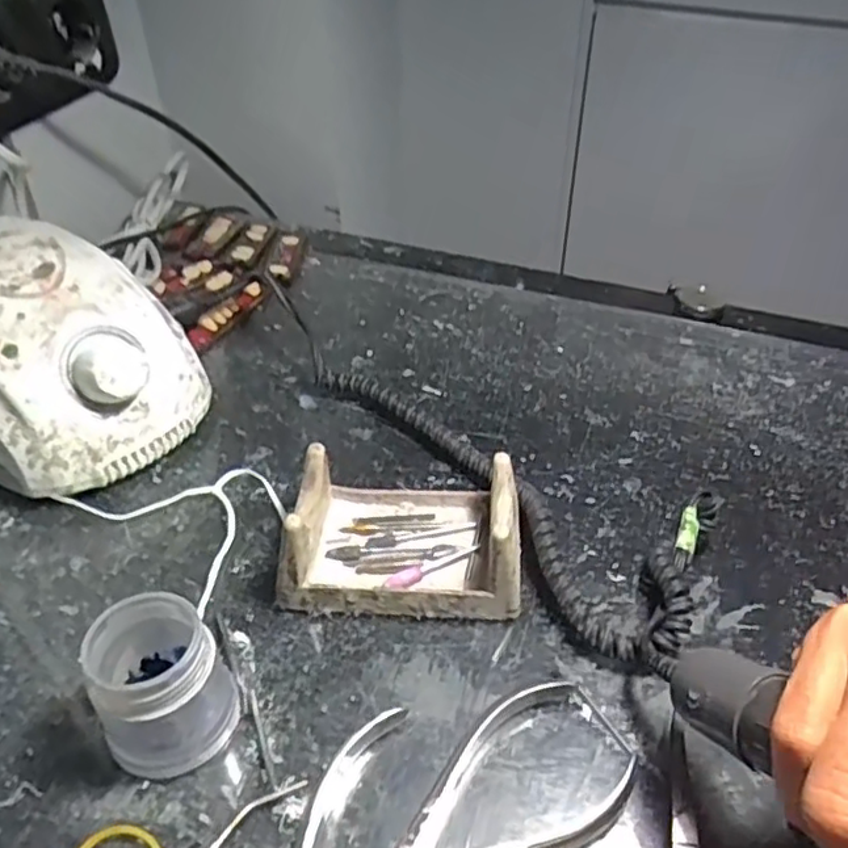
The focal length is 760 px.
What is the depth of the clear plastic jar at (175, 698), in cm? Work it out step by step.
Endpoints: (126, 598), (194, 770)
Physical span ~ 6.4 cm
Apparent span = sqrt((194 - 126)**2 + (770 - 598)**2) = 185 px
Distance = focal length * physical span / apparent span = 760 * 6.4 / 185 = 26.3 cm
